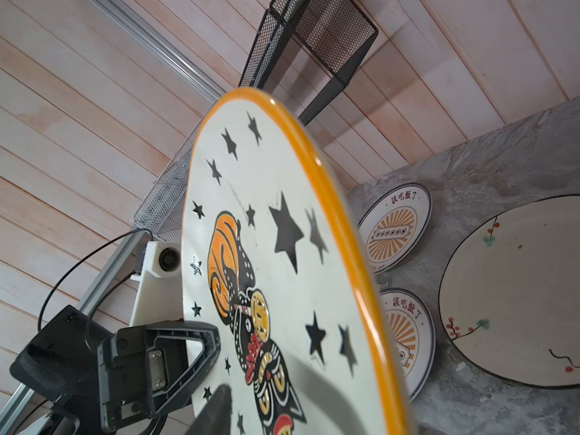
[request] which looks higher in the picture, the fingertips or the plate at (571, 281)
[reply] the plate at (571, 281)
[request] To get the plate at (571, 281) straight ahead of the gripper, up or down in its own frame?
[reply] down
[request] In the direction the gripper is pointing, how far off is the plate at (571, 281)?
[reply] roughly 6.1 in
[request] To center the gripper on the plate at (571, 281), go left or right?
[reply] right
